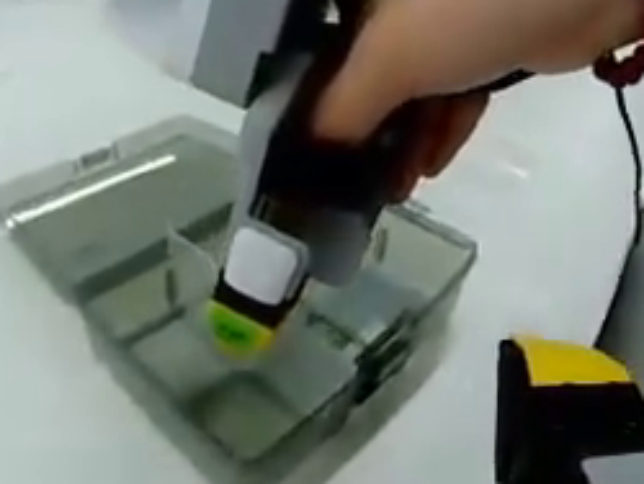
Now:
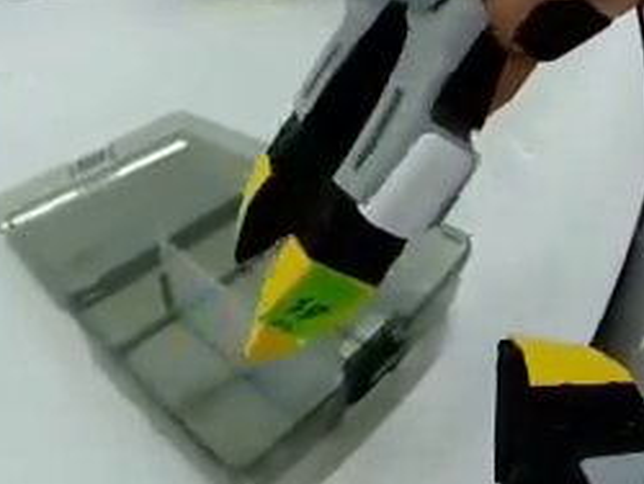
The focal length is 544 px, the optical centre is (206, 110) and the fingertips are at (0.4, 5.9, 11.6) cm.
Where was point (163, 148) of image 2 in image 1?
[167, 150]
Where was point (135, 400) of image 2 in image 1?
[140, 394]
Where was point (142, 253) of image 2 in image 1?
[148, 248]
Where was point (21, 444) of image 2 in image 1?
[21, 435]
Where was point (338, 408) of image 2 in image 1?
[344, 407]
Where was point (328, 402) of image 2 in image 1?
[334, 401]
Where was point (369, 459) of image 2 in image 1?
[375, 458]
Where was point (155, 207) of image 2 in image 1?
[160, 205]
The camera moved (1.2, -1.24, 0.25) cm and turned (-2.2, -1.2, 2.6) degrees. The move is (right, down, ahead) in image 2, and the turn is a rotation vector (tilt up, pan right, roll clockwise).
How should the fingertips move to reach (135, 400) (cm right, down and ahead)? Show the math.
Same point in image 1: (140, 394)
Lens distortion: too large to triangulate
Estimated depth: about 22.3 cm
Right of the camera: about -3.3 cm
Down from the camera: about 13.3 cm
From the fingertips = (right, down, depth) - fingertips = (-3.3, 13.3, 22.3) - (0.4, 5.9, 11.6) = (-3.7, 7.4, 10.7) cm
Would the fingertips close on that exact spot? no
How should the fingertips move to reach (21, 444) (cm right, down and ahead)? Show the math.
Same point in image 1: (21, 435)
Lens distortion: too large to triangulate
Estimated depth: about 20.1 cm
Right of the camera: about -8.3 cm
Down from the camera: about 15.0 cm
From the fingertips = (right, down, depth) - fingertips = (-8.3, 15.0, 20.1) - (0.4, 5.9, 11.6) = (-8.7, 9.1, 8.5) cm
Would the fingertips close on that exact spot? no
